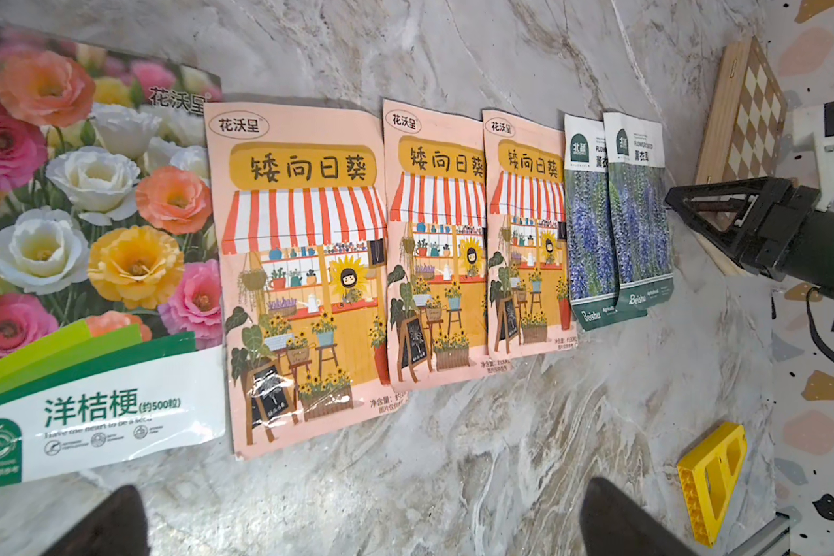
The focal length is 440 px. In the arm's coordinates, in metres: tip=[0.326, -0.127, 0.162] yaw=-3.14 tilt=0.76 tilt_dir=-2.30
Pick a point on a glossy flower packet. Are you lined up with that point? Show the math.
Glossy flower packet: pixel (57, 229)
Going straight down, the gripper lands at: (210, 383)
Error right in the image: about -0.064 m
Error up in the image: about 0.067 m
Image right, in the arm's axes = (cos(yaw), sin(yaw)) = (cos(-3.14), sin(-3.14)) = (-1.000, -0.002)
Image up, in the arm's axes = (-sin(yaw), cos(yaw)) = (0.002, -1.000)
Move = error right * image right + error up * image up = -0.064 * (-1.000, -0.002) + 0.067 * (0.002, -1.000) = (0.064, -0.067) m
Goal = tip + move = (0.326, -0.127) + (0.064, -0.067) = (0.390, -0.194) m
Length of the move = sqrt(0.064^2 + (-0.067)^2) = 0.093 m
Lined up (within 0.02 m)? 0.093 >= 0.02, so no
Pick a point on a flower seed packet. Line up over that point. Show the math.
Flower seed packet: pixel (297, 161)
Going straight down, the gripper lands at: (210, 383)
Error right in the image: about 0.043 m
Error up in the image: about 0.109 m
Image right, in the arm's axes = (cos(yaw), sin(yaw)) = (cos(-3.14), sin(-3.14)) = (-1.000, -0.002)
Image up, in the arm's axes = (-sin(yaw), cos(yaw)) = (0.002, -1.000)
Move = error right * image right + error up * image up = 0.043 * (-1.000, -0.002) + 0.109 * (0.002, -1.000) = (-0.043, -0.109) m
Goal = tip + move = (0.326, -0.127) + (-0.043, -0.109) = (0.283, -0.236) m
Length of the move = sqrt((-0.043)^2 + (-0.109)^2) = 0.117 m
Already lined up (within 0.02 m)? 0.117 >= 0.02, so no
